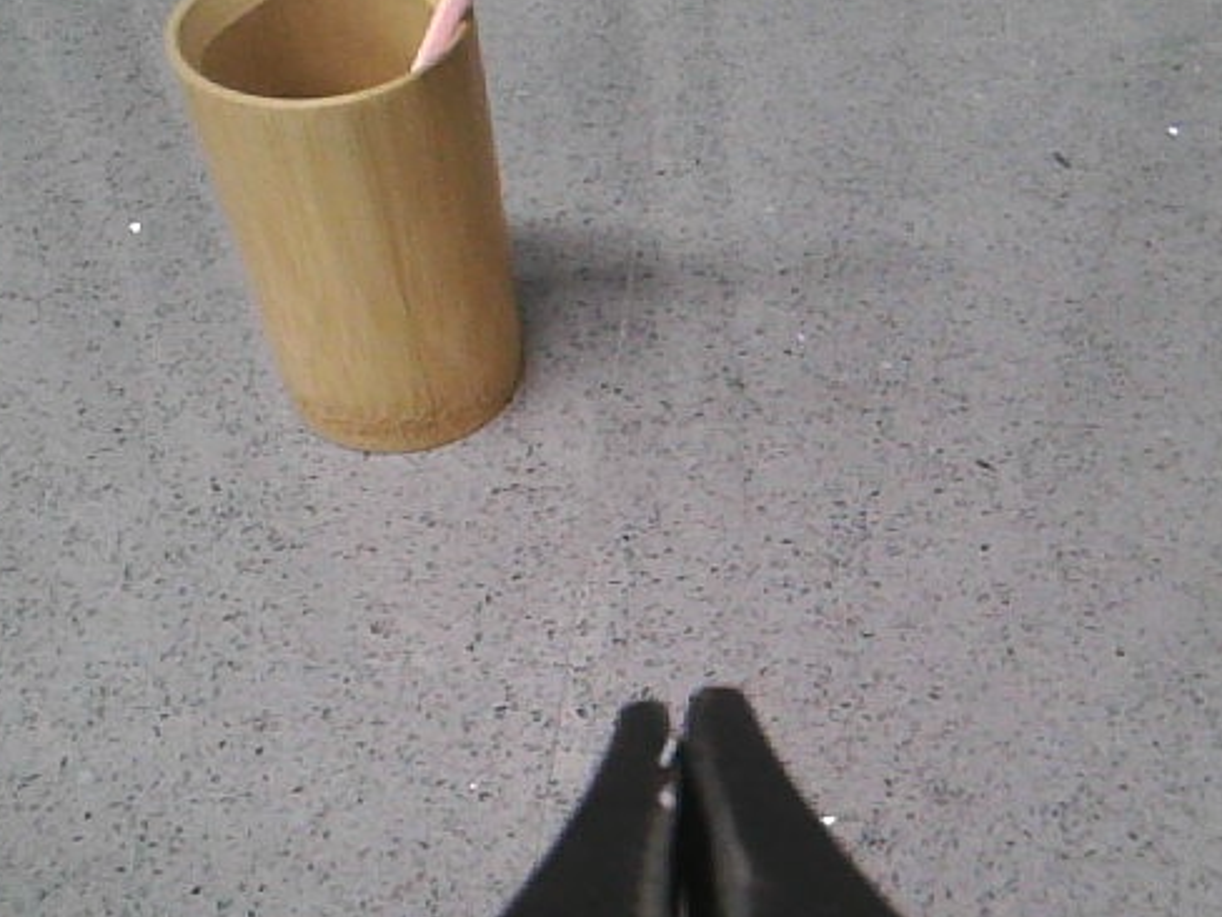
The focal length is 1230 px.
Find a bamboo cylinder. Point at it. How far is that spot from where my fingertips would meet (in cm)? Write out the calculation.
Where the fingertips would meet: at (707, 790), depth: about 11.7 cm
Bamboo cylinder: at (351, 166), depth: about 30.6 cm
Forward = object depth - fingertip depth = 30.6 - 11.7 = 18.9 cm
Right of the fingertips: about -8.3 cm
Down from the fingertips: about -10.3 cm
Straight-line distance = sqrt(forward^2 + right^2 + down^2) = sqrt(18.9^2 + (-8.3)^2 + (-10.3)^2) = 23.1 cm
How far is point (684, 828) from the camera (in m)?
0.090
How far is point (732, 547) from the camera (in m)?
0.366
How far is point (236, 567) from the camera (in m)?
0.360
